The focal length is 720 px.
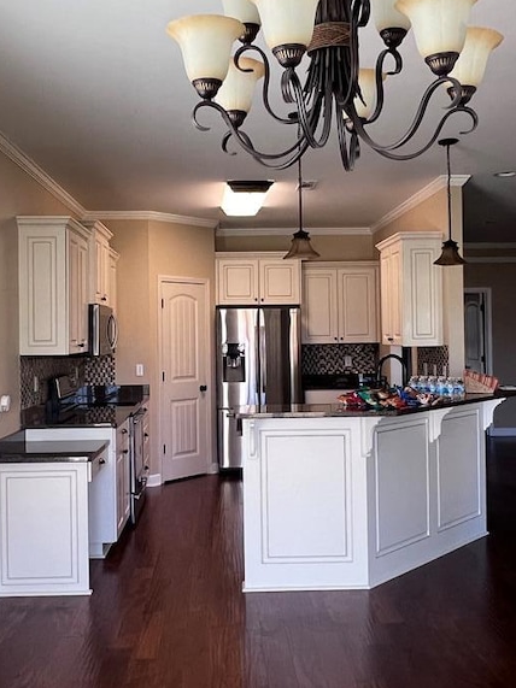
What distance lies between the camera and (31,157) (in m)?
4.70

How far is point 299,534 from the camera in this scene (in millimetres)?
4103

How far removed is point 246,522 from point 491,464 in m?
4.65

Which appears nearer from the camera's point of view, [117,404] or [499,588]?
[499,588]

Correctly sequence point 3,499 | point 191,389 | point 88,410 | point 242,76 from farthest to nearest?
point 191,389
point 88,410
point 3,499
point 242,76

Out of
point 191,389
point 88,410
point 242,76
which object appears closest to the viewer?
point 242,76

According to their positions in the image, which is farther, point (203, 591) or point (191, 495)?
point (191, 495)

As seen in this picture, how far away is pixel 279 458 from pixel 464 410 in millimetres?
1501

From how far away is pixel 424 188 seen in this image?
19.7 feet

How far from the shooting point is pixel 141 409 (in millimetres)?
6095

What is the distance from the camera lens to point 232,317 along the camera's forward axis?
24.6 feet

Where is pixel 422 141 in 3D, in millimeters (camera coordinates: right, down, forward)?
(1043, -1285, 4569)

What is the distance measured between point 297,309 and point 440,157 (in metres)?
2.86

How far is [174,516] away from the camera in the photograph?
18.8 ft

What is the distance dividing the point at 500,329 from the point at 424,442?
6095 millimetres

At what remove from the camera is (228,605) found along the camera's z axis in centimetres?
386

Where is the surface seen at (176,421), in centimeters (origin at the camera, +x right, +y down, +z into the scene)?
(-80, 75, 709)

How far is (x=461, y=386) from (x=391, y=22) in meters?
3.51

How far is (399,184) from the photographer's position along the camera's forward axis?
5.86 m

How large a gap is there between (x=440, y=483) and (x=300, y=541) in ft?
3.70

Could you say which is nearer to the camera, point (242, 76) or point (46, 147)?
point (242, 76)

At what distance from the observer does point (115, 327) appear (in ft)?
21.1

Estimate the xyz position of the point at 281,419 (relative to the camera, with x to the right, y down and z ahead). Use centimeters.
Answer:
(13, 42, 408)
